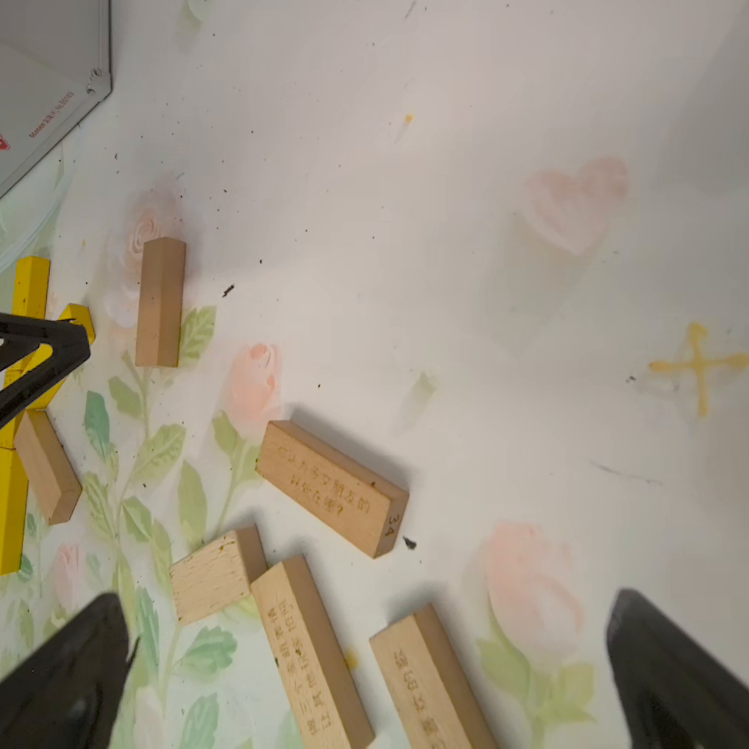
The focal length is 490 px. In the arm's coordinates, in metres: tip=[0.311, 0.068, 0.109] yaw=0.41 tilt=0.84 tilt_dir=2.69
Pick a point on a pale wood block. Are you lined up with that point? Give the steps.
Pale wood block: pixel (439, 710)
Going straight down, the gripper lands at: (535, 515)
Offset right in the image: about -0.032 m
Offset up in the image: about -0.064 m
Image right, in the arm's axes = (cos(yaw), sin(yaw)) = (cos(0.41), sin(0.41)) = (0.917, 0.399)
Image up, in the arm's axes = (-sin(yaw), cos(yaw)) = (-0.399, 0.917)
Move = offset right * image right + offset up * image up = -0.032 * (0.917, 0.399) + (-0.064) * (-0.399, 0.917) = (-0.004, -0.071) m
Target = tip + move = (0.311, 0.068) + (-0.004, -0.071) = (0.307, -0.003) m
Length of the move = sqrt((-0.004)^2 + (-0.071)^2) = 0.071 m
Lined up (within 0.02 m)? 0.071 >= 0.02, so no
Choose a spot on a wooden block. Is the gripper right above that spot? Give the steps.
Wooden block: pixel (316, 680)
Going straight down, the gripper lands at: (535, 515)
Offset right in the image: about -0.088 m
Offset up in the image: about -0.071 m
Image right, in the arm's axes = (cos(yaw), sin(yaw)) = (cos(0.41), sin(0.41)) = (0.917, 0.399)
Image up, in the arm's axes = (-sin(yaw), cos(yaw)) = (-0.399, 0.917)
Move = offset right * image right + offset up * image up = -0.088 * (0.917, 0.399) + (-0.071) * (-0.399, 0.917) = (-0.052, -0.100) m
Target = tip + move = (0.311, 0.068) + (-0.052, -0.100) = (0.259, -0.032) m
Length of the move = sqrt((-0.052)^2 + (-0.100)^2) = 0.113 m
Lined up (within 0.02 m)? 0.113 >= 0.02, so no
